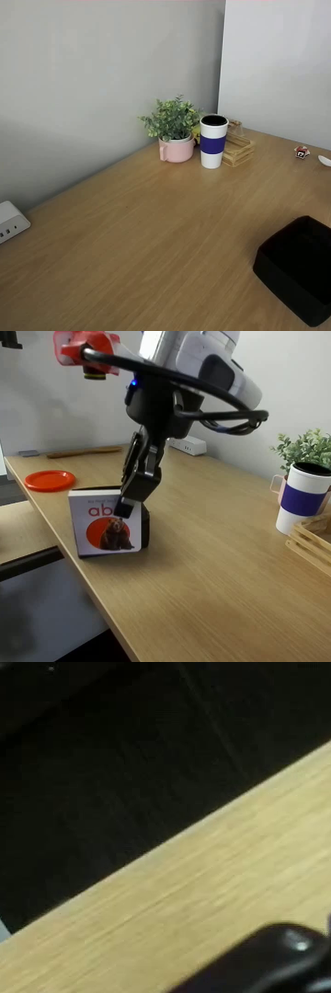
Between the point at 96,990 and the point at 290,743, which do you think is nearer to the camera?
the point at 96,990

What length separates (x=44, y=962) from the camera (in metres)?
0.326

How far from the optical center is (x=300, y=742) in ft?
3.569

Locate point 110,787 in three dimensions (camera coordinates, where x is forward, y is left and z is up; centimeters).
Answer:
(113.4, 7.9, 6.1)

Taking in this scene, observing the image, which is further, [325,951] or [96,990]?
[96,990]

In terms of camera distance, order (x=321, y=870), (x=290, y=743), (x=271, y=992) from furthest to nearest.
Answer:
(x=290, y=743) → (x=321, y=870) → (x=271, y=992)

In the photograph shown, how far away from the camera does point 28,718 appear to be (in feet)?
3.663

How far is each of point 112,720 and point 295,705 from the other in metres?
0.278

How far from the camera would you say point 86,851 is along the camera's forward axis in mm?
1142

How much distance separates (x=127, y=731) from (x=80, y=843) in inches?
7.29

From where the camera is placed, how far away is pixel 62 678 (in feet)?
3.631

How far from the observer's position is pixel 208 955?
1.038 ft

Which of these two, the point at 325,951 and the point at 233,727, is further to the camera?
the point at 233,727

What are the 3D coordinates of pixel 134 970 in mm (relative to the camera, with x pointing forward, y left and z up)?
(321, 12, -62)

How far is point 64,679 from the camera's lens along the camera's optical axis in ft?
3.630

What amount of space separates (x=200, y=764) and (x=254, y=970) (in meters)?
1.010

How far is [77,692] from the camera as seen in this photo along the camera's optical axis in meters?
1.129

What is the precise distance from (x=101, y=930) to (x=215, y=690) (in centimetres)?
83.2

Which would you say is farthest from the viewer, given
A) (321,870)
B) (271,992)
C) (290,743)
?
(290,743)

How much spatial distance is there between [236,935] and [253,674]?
0.839 meters

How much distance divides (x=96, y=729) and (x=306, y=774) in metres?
0.849

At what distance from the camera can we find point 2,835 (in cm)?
115.7

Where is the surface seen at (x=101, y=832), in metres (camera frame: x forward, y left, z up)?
(1.139, 0.094, -0.008)
